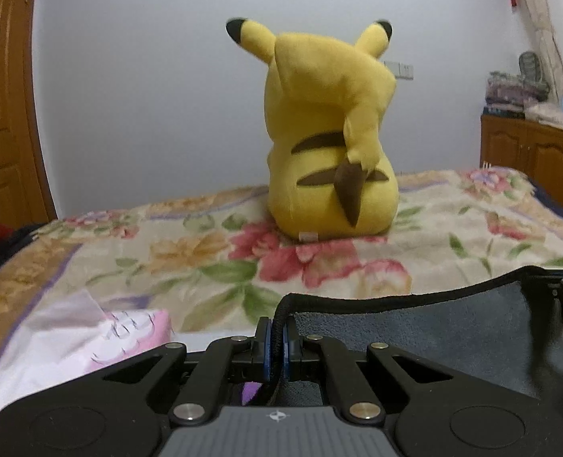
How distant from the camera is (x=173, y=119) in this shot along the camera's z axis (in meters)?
1.310

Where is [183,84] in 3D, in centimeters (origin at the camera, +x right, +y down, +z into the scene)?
(-46.2, -70.0, 125.2)

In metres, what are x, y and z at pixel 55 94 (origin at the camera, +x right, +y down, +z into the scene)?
(-1.199, -0.757, 1.136)

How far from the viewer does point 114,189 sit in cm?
139.2

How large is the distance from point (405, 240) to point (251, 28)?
0.504m

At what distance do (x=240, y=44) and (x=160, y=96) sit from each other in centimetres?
91.3

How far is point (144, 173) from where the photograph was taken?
4.553 ft

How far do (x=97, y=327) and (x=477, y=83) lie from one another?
2009 mm

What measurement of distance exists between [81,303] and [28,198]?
58.96 inches

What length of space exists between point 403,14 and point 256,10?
0.772 meters

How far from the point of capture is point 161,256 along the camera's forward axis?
18.76 inches

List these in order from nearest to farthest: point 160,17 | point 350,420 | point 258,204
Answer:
1. point 350,420
2. point 258,204
3. point 160,17

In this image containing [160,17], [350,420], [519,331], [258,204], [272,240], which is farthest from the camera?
[160,17]

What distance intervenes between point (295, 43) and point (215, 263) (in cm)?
35.6

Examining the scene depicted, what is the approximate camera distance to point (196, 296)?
1.192ft

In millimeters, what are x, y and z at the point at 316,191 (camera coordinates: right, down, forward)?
(51, -56, 443)

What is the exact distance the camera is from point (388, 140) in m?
1.470

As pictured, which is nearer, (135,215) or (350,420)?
(350,420)

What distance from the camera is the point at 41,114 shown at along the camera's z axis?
45.53 inches

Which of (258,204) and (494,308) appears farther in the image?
(258,204)

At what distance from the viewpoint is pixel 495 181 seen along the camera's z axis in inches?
28.74

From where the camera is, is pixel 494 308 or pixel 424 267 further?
pixel 424 267

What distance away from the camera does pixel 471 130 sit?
1.469m
